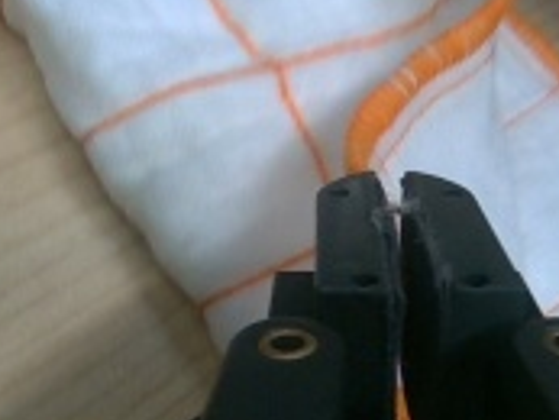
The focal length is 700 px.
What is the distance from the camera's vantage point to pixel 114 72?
14.7 cm

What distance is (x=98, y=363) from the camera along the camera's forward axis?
0.134 meters

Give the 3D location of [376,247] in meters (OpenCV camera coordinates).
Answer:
(0.012, 0.005, 0.089)

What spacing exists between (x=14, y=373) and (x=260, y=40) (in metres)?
0.095

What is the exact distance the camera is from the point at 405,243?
0.325 feet

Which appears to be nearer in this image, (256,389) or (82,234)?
(256,389)

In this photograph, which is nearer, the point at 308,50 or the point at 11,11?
the point at 11,11

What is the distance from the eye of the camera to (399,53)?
18.9cm

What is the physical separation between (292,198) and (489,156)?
6.3cm

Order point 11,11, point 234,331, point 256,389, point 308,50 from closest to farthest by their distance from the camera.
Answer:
point 256,389 < point 234,331 < point 11,11 < point 308,50

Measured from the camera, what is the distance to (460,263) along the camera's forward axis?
8.3 centimetres

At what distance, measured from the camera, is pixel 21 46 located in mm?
168

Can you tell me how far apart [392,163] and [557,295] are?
0.177 ft

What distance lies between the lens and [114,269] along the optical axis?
0.145m

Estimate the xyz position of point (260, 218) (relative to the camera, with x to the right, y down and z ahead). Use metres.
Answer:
(-0.004, 0.002, 0.145)

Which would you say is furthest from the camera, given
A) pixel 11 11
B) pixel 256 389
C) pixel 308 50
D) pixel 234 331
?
pixel 308 50

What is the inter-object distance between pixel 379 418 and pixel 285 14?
0.419ft

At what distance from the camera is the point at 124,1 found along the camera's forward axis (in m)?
0.158

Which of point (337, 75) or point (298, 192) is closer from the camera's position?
point (298, 192)

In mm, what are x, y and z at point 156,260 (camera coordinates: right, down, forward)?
(-25, 10, 148)

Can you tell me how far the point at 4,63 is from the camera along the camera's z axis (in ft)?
0.539

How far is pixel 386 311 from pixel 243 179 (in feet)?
0.241
